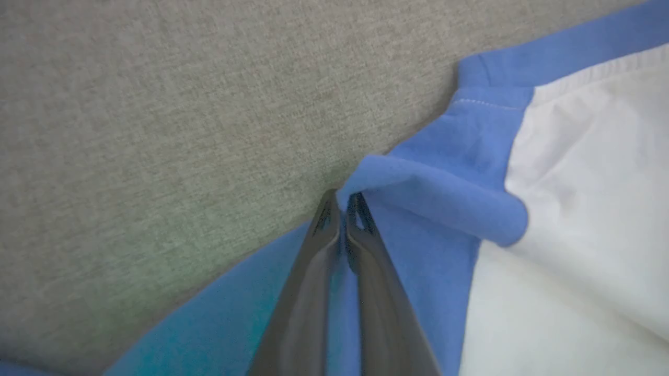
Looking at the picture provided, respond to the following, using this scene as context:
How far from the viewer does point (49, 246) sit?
0.263 ft

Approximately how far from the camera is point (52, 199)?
3.16 inches

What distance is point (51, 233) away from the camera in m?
0.080

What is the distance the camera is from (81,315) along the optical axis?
0.082 m

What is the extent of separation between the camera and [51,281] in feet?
0.264

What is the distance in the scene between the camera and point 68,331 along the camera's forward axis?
81 millimetres
